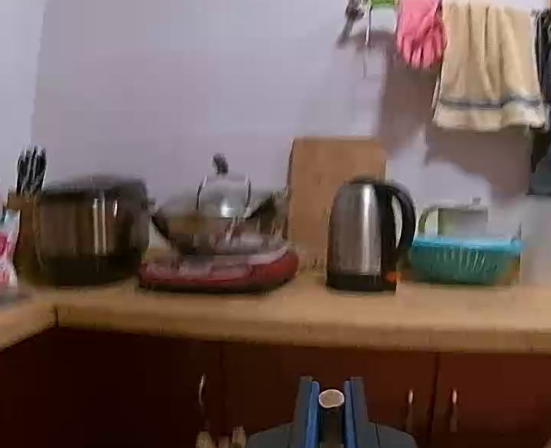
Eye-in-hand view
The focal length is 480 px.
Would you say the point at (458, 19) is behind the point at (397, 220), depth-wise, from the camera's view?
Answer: yes
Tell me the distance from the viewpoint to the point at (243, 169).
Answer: 1.352 m
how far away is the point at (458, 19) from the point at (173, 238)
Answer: 0.901 m
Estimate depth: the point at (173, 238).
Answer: 1.009 m
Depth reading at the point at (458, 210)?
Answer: 1.035 m
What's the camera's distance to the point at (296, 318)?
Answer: 0.762 m
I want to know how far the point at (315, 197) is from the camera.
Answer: 1.266 m
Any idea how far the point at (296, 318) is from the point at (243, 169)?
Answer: 0.677 m
